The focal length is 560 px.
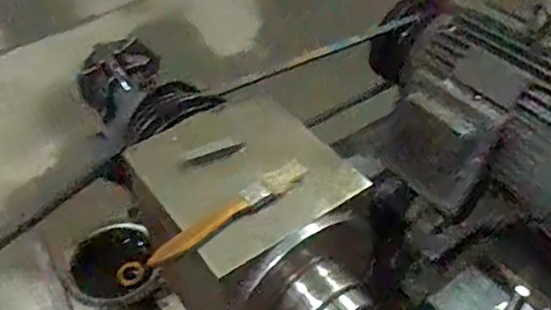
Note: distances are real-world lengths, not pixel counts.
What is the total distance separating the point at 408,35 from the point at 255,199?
41.8 cm

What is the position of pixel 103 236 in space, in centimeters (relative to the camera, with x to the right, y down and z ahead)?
(-23.9, 11.3, 77.4)

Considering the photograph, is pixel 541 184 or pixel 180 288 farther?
pixel 180 288

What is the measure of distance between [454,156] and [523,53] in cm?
13.4

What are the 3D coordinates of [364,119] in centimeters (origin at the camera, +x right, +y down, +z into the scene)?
(12.6, -5.0, 79.6)

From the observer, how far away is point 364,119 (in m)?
0.797

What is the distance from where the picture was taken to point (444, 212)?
0.660m

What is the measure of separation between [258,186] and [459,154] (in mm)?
284

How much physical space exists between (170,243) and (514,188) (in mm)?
385

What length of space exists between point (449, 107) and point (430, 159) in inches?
2.58

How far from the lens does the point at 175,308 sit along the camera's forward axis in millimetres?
706

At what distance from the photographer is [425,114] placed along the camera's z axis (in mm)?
642

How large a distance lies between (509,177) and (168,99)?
0.389 metres

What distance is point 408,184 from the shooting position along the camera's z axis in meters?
0.674

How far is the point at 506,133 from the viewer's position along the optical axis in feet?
1.980

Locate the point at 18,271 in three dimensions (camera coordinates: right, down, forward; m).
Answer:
(-0.672, 0.303, 1.455)

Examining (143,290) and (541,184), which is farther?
(143,290)

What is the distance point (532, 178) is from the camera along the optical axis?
59.6 cm

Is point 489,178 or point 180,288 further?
point 180,288

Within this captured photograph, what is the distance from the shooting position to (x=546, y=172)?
23.18 inches

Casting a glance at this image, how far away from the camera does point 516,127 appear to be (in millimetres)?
598
